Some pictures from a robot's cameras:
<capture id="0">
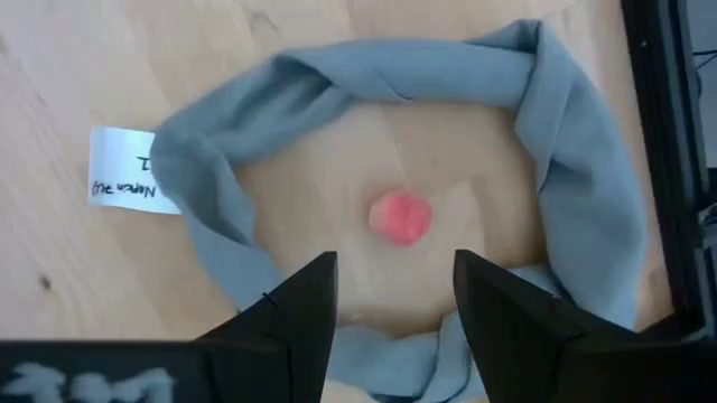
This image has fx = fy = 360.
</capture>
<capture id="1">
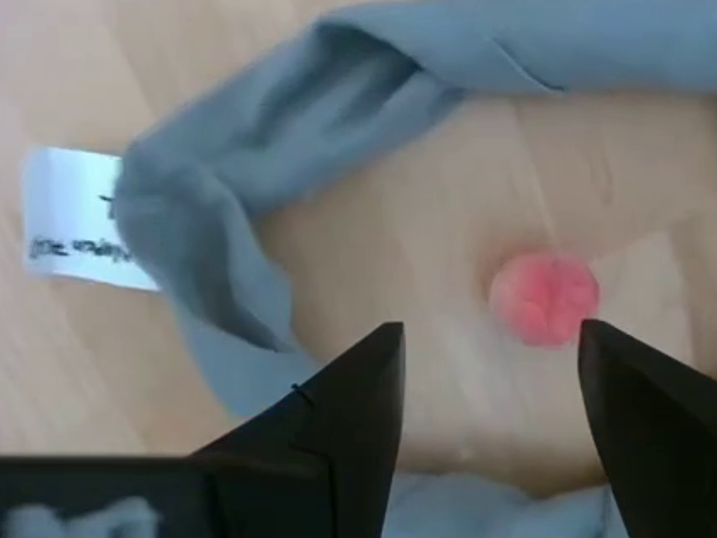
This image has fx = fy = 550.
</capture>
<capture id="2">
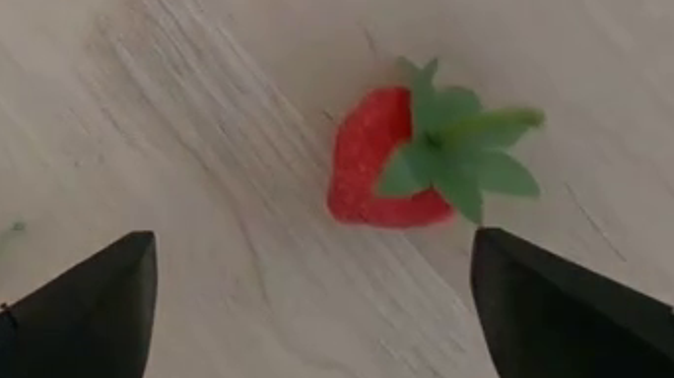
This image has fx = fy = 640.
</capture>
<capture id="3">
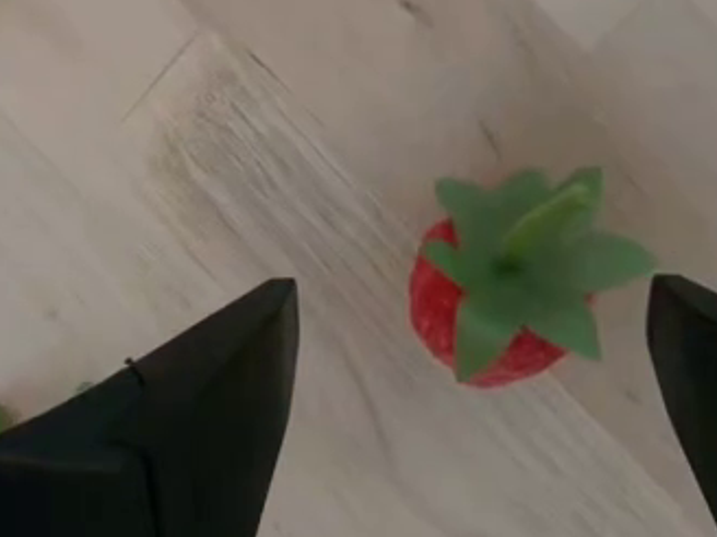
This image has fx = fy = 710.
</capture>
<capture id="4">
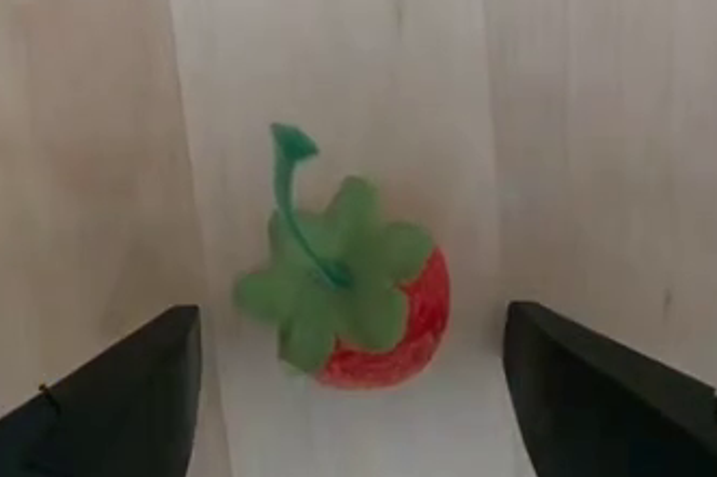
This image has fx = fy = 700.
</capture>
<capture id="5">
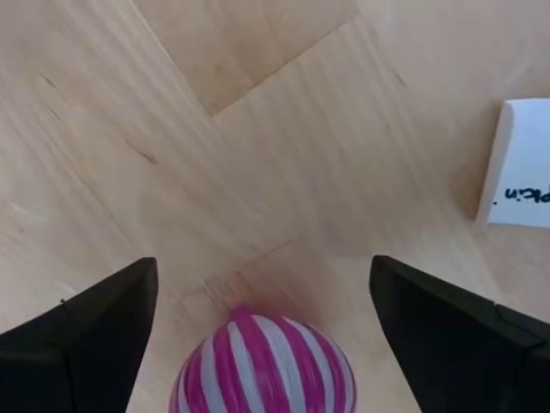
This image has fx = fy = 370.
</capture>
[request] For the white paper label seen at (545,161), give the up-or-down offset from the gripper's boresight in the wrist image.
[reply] up 33 mm
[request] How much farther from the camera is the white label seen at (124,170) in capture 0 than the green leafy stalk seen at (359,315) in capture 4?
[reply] 50 mm
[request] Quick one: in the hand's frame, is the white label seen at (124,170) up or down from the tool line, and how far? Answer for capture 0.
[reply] up 13 mm
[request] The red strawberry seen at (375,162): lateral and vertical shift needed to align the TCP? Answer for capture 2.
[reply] right 16 mm, up 3 mm
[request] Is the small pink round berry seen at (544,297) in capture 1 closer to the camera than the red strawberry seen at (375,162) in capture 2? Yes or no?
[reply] no
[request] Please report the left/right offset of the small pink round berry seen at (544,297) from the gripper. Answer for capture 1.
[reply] right 21 mm
